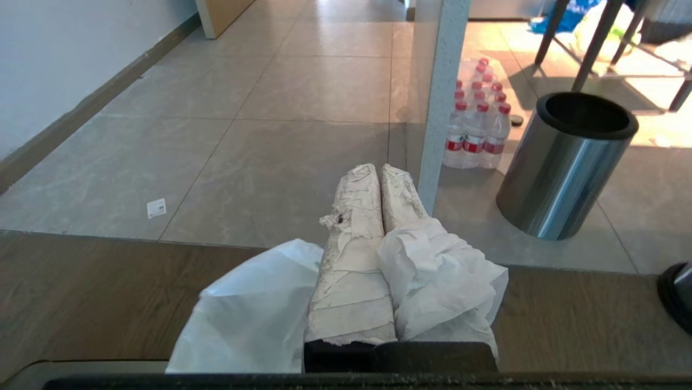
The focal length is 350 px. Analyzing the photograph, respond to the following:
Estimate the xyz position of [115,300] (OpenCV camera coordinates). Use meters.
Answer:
(-0.561, 0.248, 0.842)

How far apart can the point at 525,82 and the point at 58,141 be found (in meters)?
1.961

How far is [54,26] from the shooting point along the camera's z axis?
4.260ft

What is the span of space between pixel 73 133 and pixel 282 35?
123.3 centimetres

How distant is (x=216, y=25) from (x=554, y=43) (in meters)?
1.927

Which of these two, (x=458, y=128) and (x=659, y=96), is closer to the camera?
(x=458, y=128)

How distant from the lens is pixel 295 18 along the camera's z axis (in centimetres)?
229.9

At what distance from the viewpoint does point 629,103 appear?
56.85 inches

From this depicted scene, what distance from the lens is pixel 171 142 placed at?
131.2 cm

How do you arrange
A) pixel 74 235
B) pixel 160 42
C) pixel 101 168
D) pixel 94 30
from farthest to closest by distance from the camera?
pixel 160 42 → pixel 94 30 → pixel 101 168 → pixel 74 235

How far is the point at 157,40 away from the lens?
6.102 ft

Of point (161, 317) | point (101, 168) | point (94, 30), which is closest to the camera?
point (161, 317)

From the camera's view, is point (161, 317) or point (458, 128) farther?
point (458, 128)

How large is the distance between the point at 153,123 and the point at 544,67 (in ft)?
5.919

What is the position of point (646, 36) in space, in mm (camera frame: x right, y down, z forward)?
(1572, -848, 1810)

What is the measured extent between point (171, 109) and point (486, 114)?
1261 mm

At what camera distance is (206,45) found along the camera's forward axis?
2.007 m

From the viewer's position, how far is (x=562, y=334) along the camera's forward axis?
29.77 inches

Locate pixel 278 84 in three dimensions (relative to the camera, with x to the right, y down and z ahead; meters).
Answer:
(-0.322, -0.527, 1.630)

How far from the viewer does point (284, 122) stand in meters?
1.394

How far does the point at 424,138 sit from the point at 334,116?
81.0 cm

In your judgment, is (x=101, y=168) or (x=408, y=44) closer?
(x=101, y=168)

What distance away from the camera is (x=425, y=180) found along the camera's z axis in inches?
28.83
